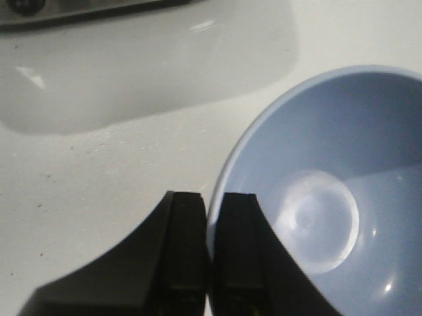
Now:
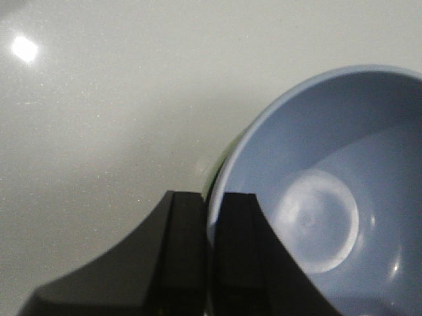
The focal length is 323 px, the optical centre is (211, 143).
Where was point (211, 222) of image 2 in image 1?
moved
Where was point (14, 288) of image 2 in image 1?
hidden
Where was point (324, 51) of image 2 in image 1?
out of view
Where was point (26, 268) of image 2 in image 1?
hidden
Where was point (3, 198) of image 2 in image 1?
hidden
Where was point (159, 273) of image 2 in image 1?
on the gripper
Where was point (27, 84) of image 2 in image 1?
hidden
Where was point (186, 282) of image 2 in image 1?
on the gripper
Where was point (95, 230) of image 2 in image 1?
hidden
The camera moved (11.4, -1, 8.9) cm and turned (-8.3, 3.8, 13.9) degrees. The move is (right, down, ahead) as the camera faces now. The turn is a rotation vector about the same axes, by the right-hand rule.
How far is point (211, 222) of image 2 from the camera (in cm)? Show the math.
Same point in image 1: it moved, so can't triangulate
Depth by eye ≈ 10.2 cm
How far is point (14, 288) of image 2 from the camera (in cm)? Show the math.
Same point in image 1: hidden, so can't triangulate
Depth by eye ≈ 18.0 cm
